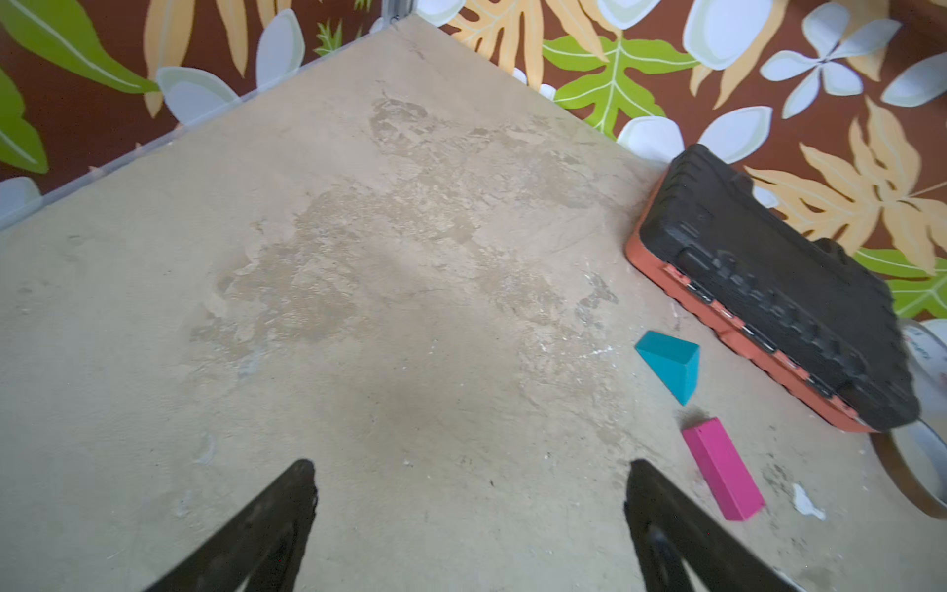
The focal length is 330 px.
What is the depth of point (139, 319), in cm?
18.9
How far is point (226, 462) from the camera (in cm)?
17.1
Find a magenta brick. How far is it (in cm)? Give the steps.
Pixel: (738, 496)
Opposite edges: (705, 480), (742, 461)
Apparent size = √((742 - 705)² + (480 - 461)²) = 42 px
Physical size ≈ 3.1 cm
Depth = focal length × physical size / apparent size = 330 × 3.1 / 42 = 24.4 cm
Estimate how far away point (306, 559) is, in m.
0.163
